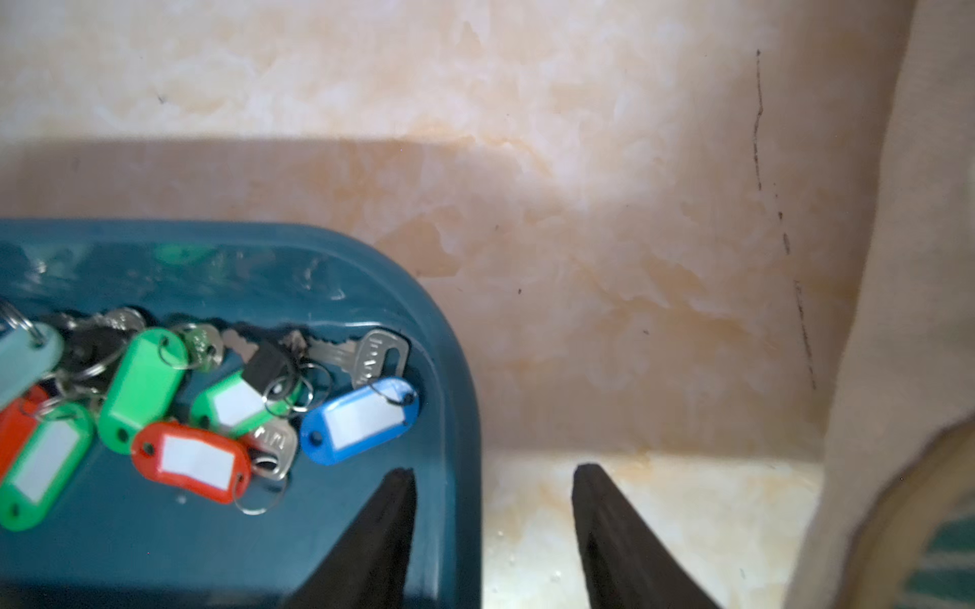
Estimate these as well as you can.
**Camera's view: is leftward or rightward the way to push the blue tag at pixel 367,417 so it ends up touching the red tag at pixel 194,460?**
leftward

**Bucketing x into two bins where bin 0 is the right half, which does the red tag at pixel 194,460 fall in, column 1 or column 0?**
column 1

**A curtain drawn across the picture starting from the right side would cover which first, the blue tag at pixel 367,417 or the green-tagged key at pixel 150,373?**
the blue tag

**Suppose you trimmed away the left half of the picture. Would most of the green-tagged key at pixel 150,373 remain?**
no

